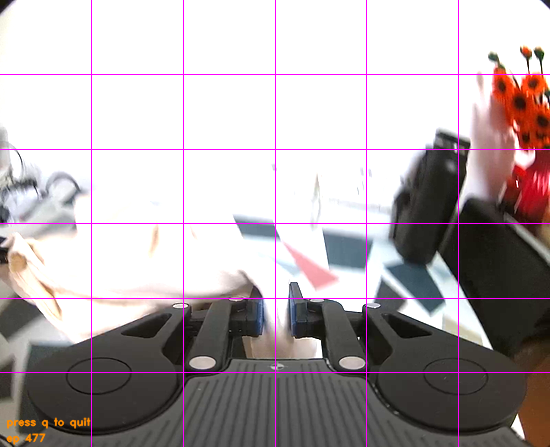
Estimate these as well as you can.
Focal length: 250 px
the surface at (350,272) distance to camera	15.4 in
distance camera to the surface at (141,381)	1.8 in
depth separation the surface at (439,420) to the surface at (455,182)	12.3 in
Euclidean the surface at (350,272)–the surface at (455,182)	9.2 in
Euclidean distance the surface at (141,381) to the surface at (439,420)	2.6 in
